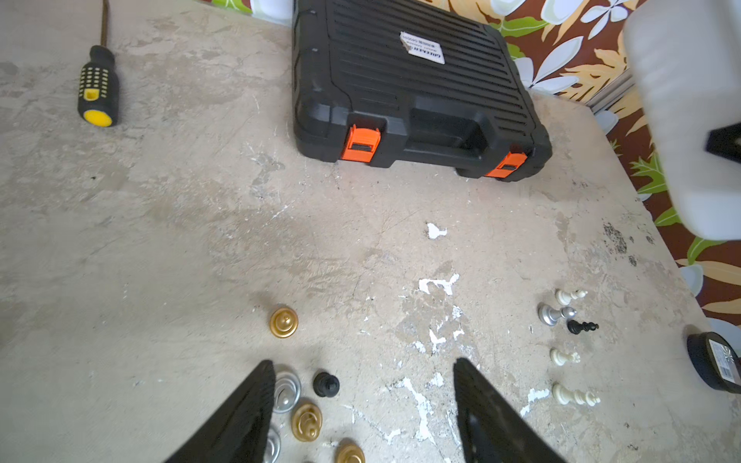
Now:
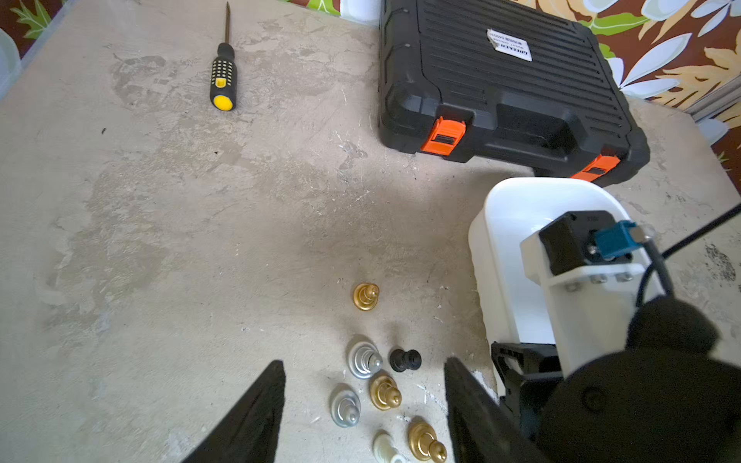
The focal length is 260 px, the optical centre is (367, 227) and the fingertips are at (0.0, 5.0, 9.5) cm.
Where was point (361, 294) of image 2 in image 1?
[277, 322]
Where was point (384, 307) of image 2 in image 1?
[307, 330]
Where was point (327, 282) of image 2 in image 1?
[241, 313]
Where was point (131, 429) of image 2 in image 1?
out of view
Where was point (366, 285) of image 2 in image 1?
[283, 311]
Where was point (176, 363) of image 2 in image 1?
[43, 442]
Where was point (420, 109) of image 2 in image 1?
[330, 119]
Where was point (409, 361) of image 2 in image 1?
[325, 388]
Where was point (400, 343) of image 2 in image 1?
[325, 365]
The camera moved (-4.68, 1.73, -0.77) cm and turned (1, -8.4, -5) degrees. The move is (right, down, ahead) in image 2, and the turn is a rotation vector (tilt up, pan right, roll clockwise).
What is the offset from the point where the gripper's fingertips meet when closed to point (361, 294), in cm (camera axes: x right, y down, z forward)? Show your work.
Same point in image 1: (277, 322)
Lens distortion: small
With the camera's turn undone = (277, 322) rotated by (-1, 8.4, 5) degrees = (310, 317)
Parallax in x = 310 - 361 = -51 px
Pixels from centre = 310 - 367 = -57 px
Depth = (focal length × move right - pixels from centre × move ahead) / parallax = (260 × (-4.68) - (-57) × (-0.77)) / (-51) = (-1216.8 - 43.89) / (-51) = -1260.69 / (-51) = 24.7 cm
Right of the camera ≈ -0.6 cm
Down from the camera ≈ 6.0 cm
From the fingertips = (right, down, depth) - fingertips = (-0.6, 6.0, 24.7) - (0.0, 5.0, 9.5) = (-0.6, 1.0, 15.2) cm
If I closed now, would that point be between the fingertips? no
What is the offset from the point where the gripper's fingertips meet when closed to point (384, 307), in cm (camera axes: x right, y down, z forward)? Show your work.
Same point in image 1: (307, 330)
Lens distortion: small
With the camera's turn undone = (307, 330) rotated by (-1, 8.4, 5) degrees = (337, 329)
Parallax in x = 337 - 384 = -47 px
Pixels from centre = 337 - 367 = -30 px
Depth = (focal length × move right - pixels from centre × move ahead) / parallax = (260 × (-4.68) - (-30) × (-0.77)) / (-47) = (-1216.8 - 23.1) / (-47) = -1239.9 / (-47) = 26.4 cm
Right of the camera ≈ 1.7 cm
Down from the camera ≈ 7.6 cm
From the fingertips = (right, down, depth) - fingertips = (1.7, 7.6, 26.4) - (0.0, 5.0, 9.5) = (1.7, 2.6, 16.9) cm
If I closed now, would that point be between the fingertips? no
